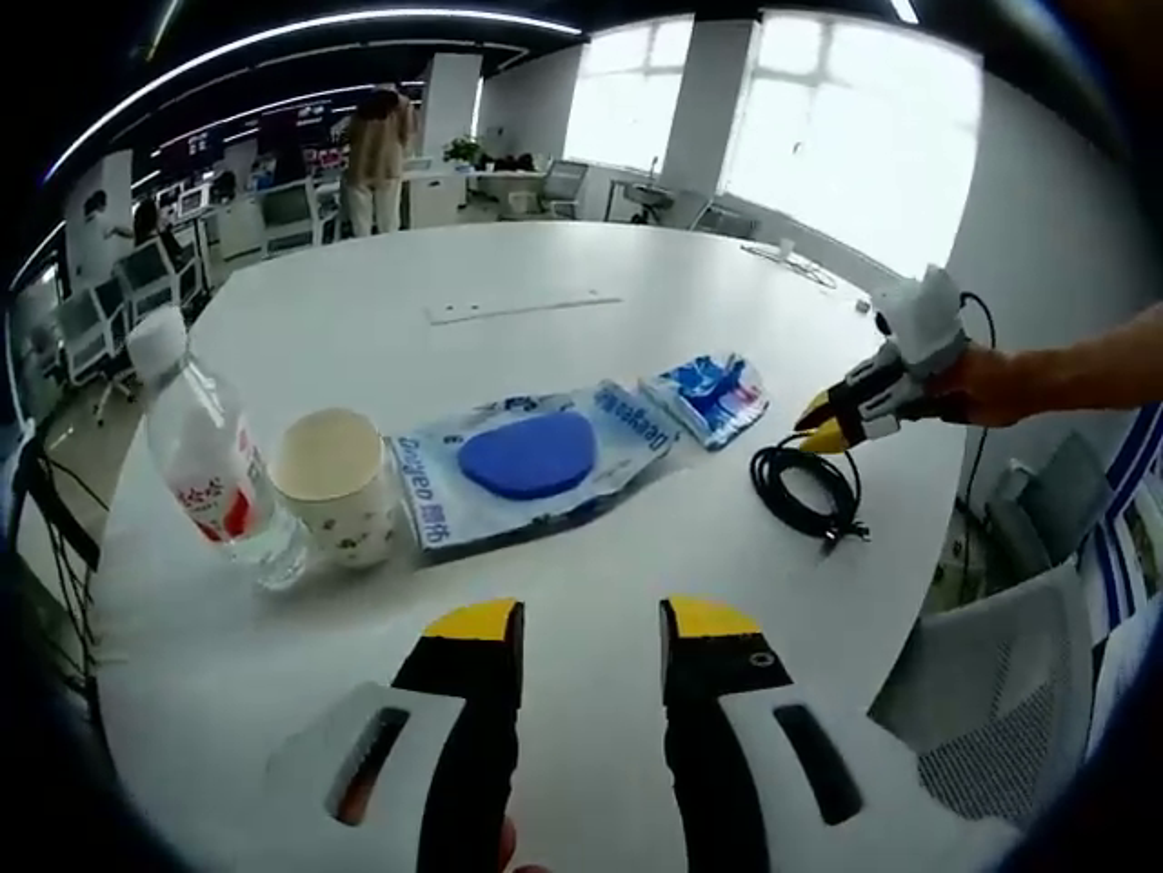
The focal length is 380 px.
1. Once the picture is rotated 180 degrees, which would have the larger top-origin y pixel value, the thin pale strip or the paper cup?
the thin pale strip
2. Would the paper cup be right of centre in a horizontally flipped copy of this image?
yes
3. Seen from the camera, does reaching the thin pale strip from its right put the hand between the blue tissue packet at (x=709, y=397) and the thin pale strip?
yes
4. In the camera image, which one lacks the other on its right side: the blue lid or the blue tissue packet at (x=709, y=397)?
the blue tissue packet
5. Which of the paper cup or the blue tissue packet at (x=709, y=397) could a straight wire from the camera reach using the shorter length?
the paper cup
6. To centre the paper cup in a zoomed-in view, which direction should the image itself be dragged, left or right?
right
